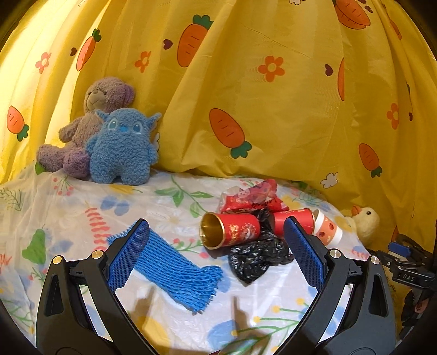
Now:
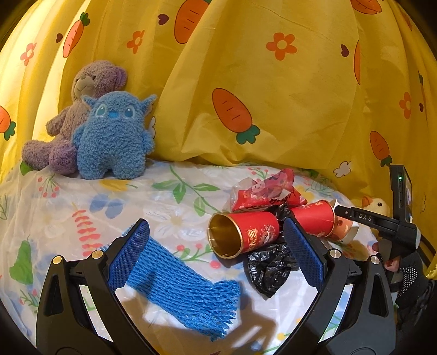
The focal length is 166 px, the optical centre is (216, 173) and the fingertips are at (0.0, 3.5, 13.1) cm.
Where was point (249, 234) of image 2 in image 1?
[230, 228]
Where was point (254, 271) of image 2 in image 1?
[236, 261]
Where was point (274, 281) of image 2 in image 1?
[254, 272]
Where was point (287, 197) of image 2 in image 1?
[268, 202]
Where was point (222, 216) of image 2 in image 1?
[210, 215]
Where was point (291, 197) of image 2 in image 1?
[271, 202]
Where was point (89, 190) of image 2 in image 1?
[100, 192]
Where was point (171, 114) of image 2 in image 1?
[173, 130]
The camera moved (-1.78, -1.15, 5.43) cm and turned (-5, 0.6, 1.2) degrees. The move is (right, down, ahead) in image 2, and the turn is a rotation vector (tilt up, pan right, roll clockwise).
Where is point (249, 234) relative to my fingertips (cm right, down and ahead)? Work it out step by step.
Match in image 1: (230, 228)
Lens distortion: small
Corrected for the turn = (230, 228) rotated by (5, -0.6, -1.2) degrees = (229, 212)
Shift in y = 212 - 234 = -22 px
Pixels from centre = 212 - 173 = 39 px
Depth = (focal length × move down - pixels from centre × move ahead) / shift = (166 × (-1.15) - 39 × 5.43) / (-22) = (-190.9 - 211.77) / (-22) = -402.67 / (-22) = 18.3 cm
Right of the camera ≈ 3.9 cm
Down from the camera ≈ 7.1 cm
Offset = (right, down, depth) - fingertips = (3.9, 7.1, 18.3) - (0.0, 3.5, 13.1) = (3.9, 3.6, 5.2) cm
Would closing now pinch that exact spot? no
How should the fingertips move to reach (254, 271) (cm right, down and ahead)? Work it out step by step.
Match in image 1: (236, 261)
Lens distortion: too large to triangulate
Depth by eye ≈ 17.5 cm
Right of the camera ≈ 4.7 cm
Down from the camera ≈ 12.0 cm
Offset = (right, down, depth) - fingertips = (4.7, 12.0, 17.5) - (0.0, 3.5, 13.1) = (4.7, 8.5, 4.4) cm
Would closing now pinch that exact spot? no
